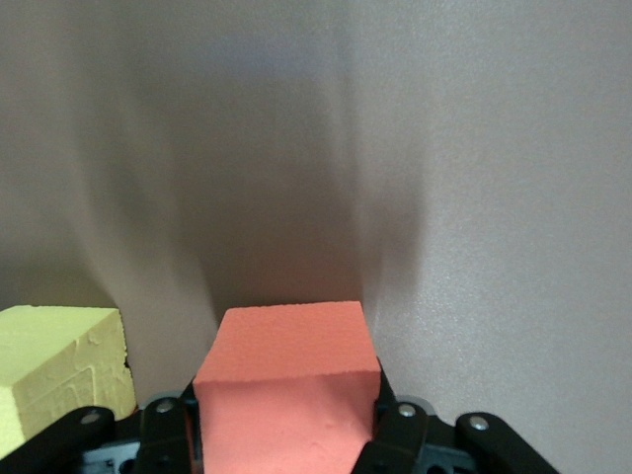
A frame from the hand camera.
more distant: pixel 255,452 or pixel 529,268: pixel 529,268
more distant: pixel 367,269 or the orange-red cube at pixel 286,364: pixel 367,269
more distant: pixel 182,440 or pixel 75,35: pixel 75,35
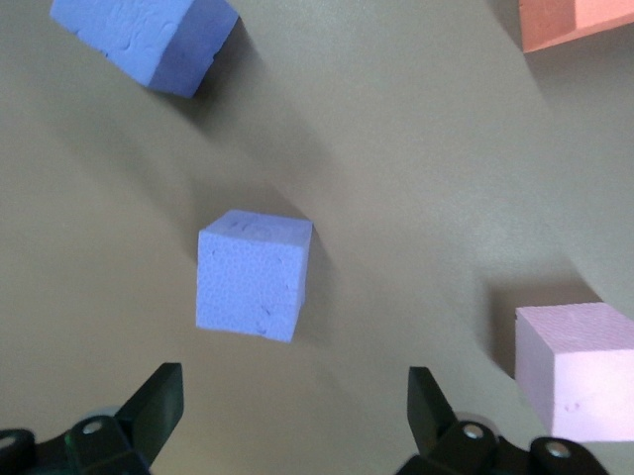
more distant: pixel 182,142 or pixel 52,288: pixel 52,288
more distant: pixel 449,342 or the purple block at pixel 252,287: pixel 449,342
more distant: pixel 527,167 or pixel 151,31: pixel 527,167
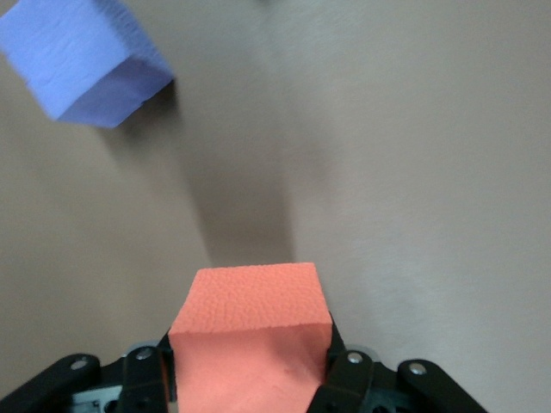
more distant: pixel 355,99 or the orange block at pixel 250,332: pixel 355,99
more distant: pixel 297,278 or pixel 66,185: pixel 66,185
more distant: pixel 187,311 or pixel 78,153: pixel 78,153
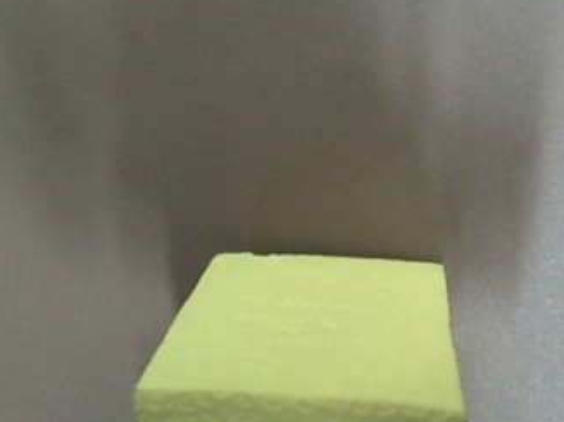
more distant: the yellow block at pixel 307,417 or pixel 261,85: pixel 261,85
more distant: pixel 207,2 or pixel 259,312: pixel 207,2
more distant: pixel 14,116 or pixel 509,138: pixel 14,116
